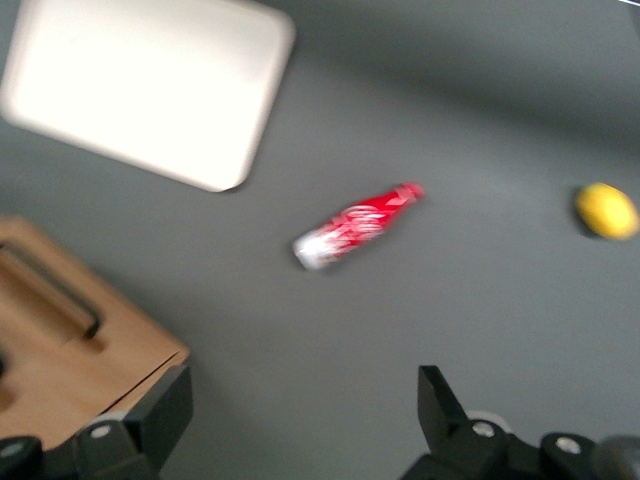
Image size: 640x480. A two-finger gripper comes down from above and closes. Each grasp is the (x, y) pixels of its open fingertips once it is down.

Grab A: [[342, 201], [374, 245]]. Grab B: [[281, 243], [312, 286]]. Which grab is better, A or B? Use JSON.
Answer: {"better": "A", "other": "misses"}

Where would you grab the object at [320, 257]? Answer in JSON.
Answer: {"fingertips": [[348, 201], [373, 242]]}

